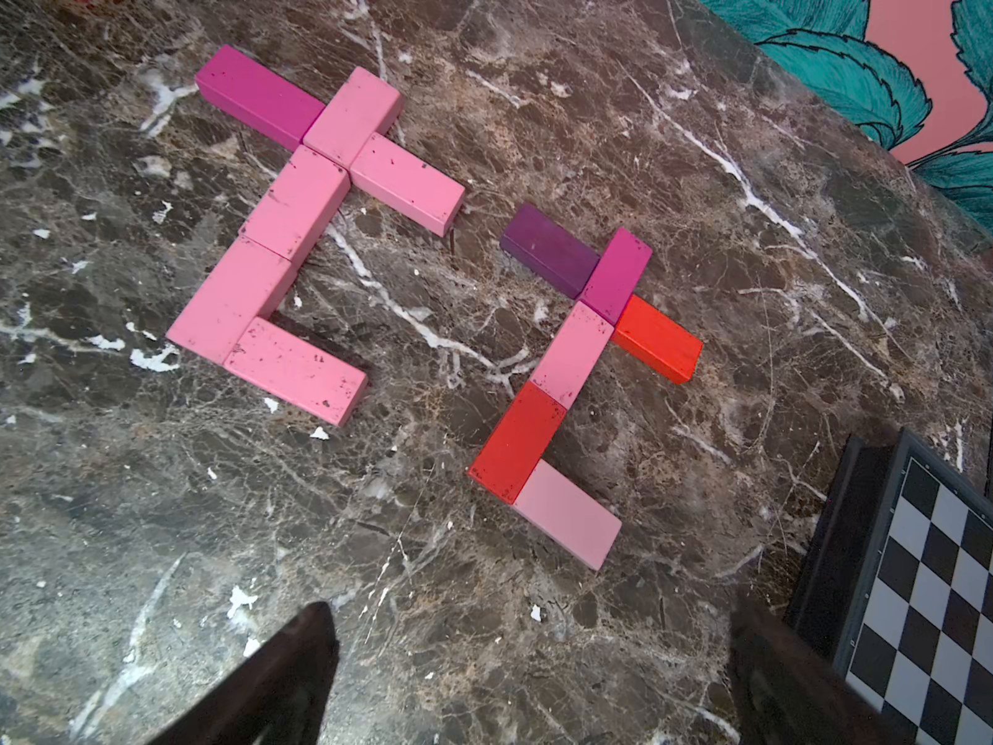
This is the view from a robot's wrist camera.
Prompt: How far apart sideways are the gripper tips and the checkerboard plate @ <946, 580>, and in what direction, in inches? Answer in JSON. Count left as positive.
Response: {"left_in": -10.7}

Prompt: Please estimate how far the checkerboard plate @ <946, 580> lies ahead of the gripper tips along its pointing axis. In inches, please. Answer in JSON.
Response: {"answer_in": 5.1}

